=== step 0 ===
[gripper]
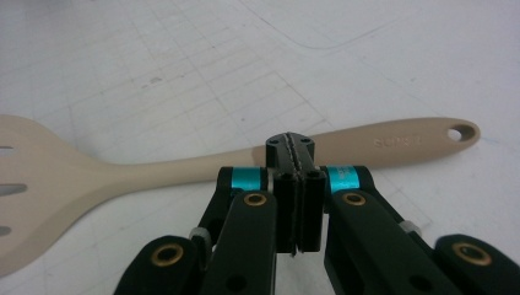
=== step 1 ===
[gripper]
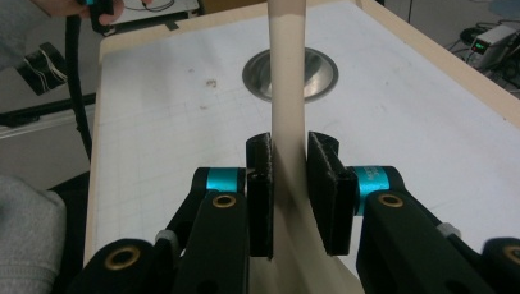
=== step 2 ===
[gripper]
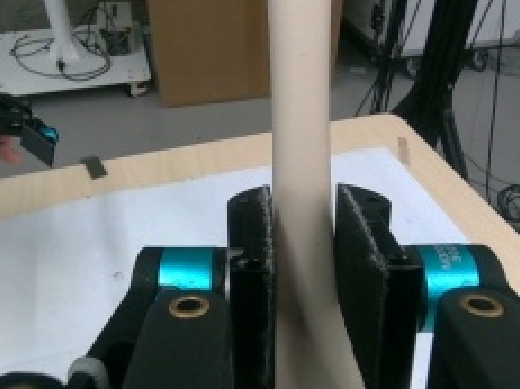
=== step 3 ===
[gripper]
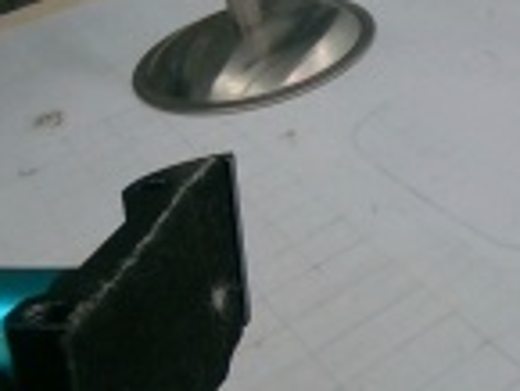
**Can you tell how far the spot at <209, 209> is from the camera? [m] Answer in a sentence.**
It's 0.094 m away.

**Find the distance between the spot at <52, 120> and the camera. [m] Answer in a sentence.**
It's 0.481 m away.

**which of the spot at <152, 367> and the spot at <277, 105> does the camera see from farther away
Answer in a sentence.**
The spot at <277, 105> is farther.

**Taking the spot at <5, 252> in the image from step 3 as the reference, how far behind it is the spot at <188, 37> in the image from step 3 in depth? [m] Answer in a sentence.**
My estimate is 0.133 m.

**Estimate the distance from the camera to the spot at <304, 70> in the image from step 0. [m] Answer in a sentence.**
The spot at <304, 70> in the image from step 0 sits about 0.196 m away.

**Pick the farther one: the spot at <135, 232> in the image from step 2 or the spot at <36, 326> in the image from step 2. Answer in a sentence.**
I'd go with the spot at <135, 232> in the image from step 2.

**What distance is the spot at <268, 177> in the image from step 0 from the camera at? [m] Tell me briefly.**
0.085 m or so.

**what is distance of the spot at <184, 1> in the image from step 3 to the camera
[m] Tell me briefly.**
Around 0.590 m.

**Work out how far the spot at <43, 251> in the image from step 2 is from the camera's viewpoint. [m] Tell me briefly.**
0.500 m, roughly.

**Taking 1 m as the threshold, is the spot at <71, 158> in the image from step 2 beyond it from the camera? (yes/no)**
Yes

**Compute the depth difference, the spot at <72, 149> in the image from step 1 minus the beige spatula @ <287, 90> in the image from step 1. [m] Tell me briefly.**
Looks like 1.128 m.

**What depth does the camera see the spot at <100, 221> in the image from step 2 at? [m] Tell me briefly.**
Close to 0.536 m.

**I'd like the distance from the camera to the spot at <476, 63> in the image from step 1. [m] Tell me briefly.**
Around 1.371 m.

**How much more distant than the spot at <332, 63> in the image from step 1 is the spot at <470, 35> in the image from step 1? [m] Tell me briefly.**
Just about 1.178 m.

